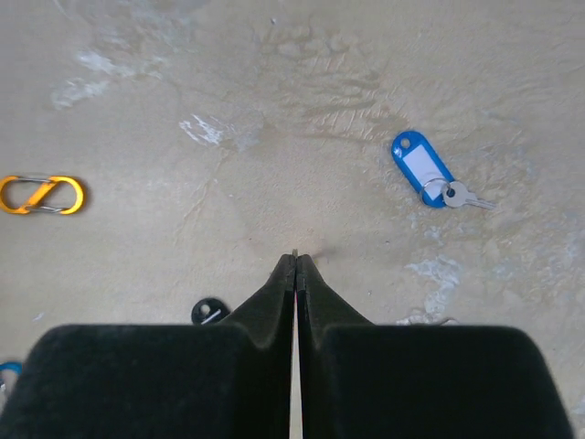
Input: What is the position of the gold clip expressed in the camera frame? Axes: x right, y down, z forward. Answer in m.
Output: [-0.143, -0.023, 0.204]
Input: Give the 3D coordinates of the blue-tagged key relative to the camera origin, in m, with the axis convention x right, y down, z forward.
Output: [0.069, -0.033, 0.202]
